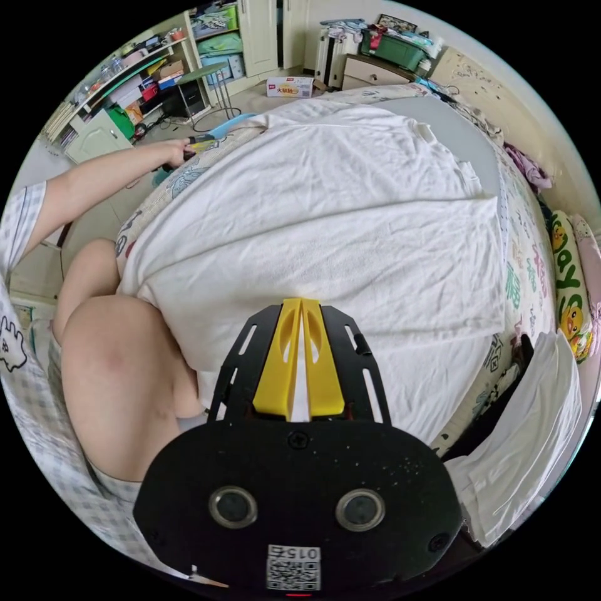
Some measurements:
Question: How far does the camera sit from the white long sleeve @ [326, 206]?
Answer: Approximately 212 millimeters.

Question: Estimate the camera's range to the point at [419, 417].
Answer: Looks like 196 millimeters.

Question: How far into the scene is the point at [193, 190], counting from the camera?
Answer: Looks like 208 millimeters.

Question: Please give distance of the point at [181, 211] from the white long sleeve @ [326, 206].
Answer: They're about 208 millimeters apart.

